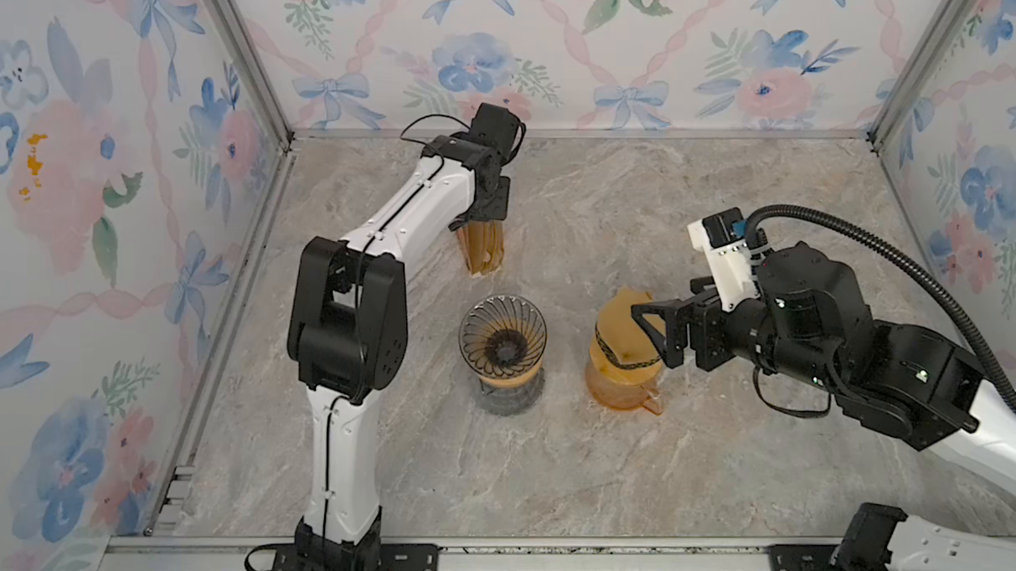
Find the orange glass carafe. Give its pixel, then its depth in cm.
(627, 396), 90.0 cm
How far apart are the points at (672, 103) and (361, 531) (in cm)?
91.3
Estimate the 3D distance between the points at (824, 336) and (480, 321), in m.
0.439
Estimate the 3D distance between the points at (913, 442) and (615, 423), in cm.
45.9
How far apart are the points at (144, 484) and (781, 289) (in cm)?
87.7
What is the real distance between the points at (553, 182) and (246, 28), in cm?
60.4
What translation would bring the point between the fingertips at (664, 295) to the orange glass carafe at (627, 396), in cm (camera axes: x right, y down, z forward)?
-1.3, 17.7, 20.9
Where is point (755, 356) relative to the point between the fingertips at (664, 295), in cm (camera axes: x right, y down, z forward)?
6.0, 3.7, -12.0
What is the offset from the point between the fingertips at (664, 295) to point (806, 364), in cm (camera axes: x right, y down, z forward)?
8.8, 3.3, -16.4
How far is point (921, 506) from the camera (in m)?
0.815
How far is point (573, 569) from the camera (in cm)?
77.0
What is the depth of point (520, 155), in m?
1.224
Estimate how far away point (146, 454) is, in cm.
85.8
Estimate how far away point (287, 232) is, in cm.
110.4
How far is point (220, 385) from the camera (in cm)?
93.1
